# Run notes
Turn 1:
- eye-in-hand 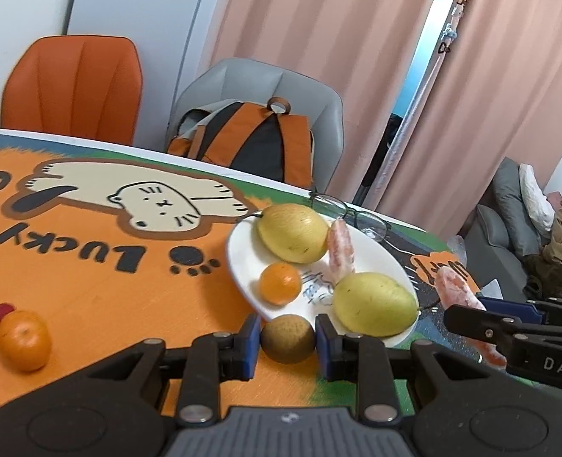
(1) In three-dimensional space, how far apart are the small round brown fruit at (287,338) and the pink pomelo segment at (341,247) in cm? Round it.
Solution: 20
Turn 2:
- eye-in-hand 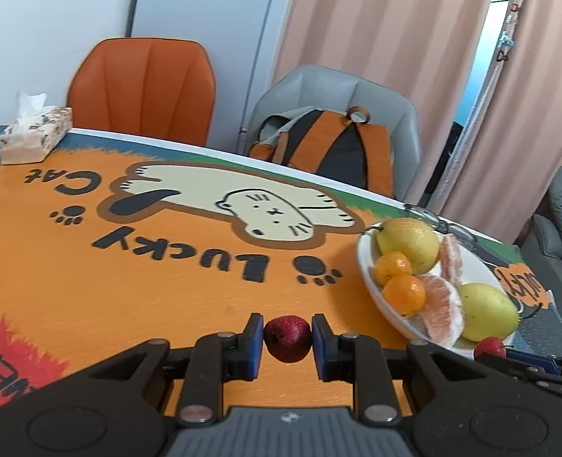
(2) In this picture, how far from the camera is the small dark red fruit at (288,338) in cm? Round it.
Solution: 13
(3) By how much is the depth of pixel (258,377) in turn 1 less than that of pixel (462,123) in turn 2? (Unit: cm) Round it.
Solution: 125
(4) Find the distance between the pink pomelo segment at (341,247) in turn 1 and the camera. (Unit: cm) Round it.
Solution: 32
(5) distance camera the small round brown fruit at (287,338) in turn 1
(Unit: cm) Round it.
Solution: 13
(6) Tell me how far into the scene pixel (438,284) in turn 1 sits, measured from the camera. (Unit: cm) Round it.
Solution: 20
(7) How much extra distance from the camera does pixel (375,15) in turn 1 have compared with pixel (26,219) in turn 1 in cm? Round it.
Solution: 95
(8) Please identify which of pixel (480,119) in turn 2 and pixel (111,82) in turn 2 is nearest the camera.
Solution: pixel (111,82) in turn 2
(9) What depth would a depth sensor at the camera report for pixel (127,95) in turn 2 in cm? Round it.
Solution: 86
